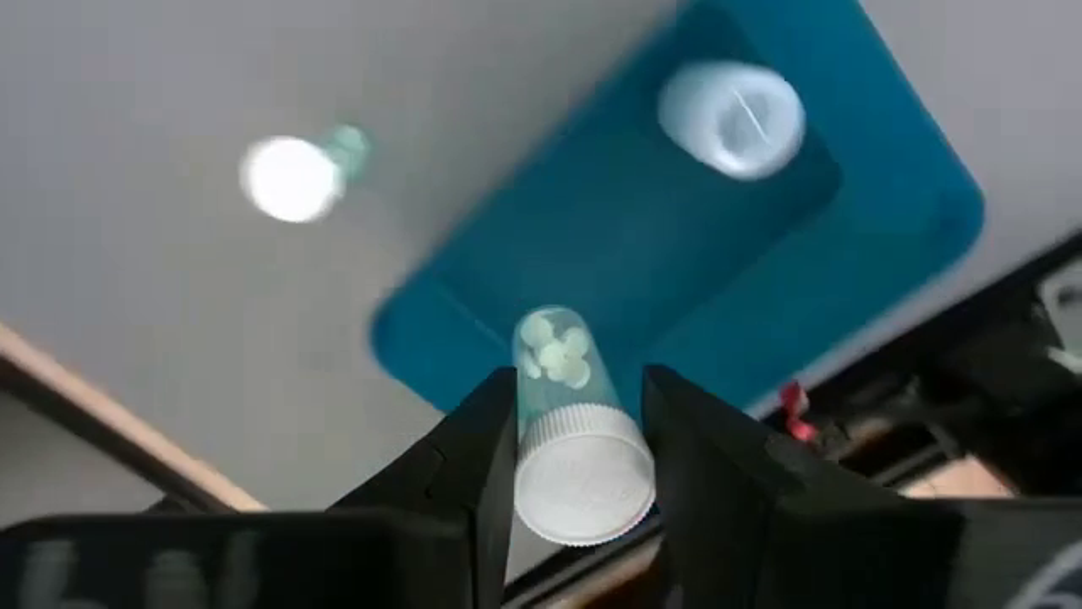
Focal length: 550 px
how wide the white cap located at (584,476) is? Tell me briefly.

The white cap located at (584,476) measures 0.9 in across.

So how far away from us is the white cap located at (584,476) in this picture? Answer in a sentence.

The distance between the camera and the white cap located at (584,476) comes out to 3.5 in.

